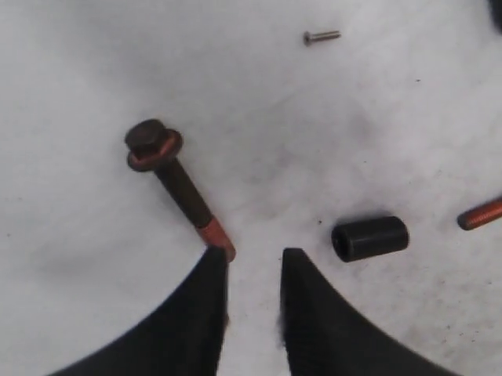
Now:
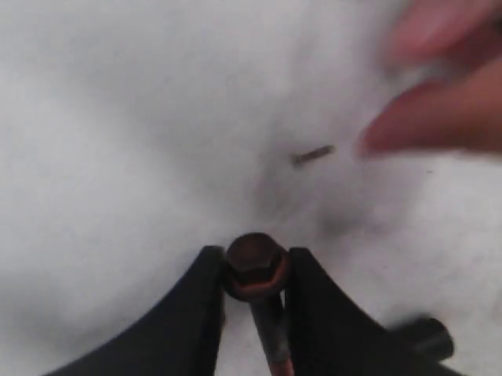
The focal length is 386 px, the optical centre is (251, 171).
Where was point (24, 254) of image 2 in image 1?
[66, 70]
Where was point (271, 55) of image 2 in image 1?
out of view
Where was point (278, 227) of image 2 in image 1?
[296, 102]
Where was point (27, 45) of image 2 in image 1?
out of view
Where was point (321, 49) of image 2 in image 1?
out of view
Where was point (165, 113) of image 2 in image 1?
out of view
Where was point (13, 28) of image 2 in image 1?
out of view
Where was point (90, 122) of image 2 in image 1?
out of view
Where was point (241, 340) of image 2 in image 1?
[241, 198]
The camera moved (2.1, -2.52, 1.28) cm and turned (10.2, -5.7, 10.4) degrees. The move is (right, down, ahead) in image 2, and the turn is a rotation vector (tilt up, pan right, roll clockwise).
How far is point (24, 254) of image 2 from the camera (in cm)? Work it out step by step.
Match in image 1: (66, 70)
Lens distortion: small
With the camera's turn undone = (66, 70) rotated by (-10.2, 5.7, -10.4) degrees = (107, 172)
Disparity in x = 107 - 24 = 83 px
Pixels from centre = 107 - 251 = -144 px
Depth = (focal length · move right - pixels from centre · move ahead) / disparity = (386 · 2.1 - (-144) · 1.28) / 83 = (810.6 - (-184.32)) / 83 = 994.92 / 83 = 12.0 cm
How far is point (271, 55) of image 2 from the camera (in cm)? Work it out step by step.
Match in image 1: out of view, so can't triangulate
Depth ≈ 12.6 cm
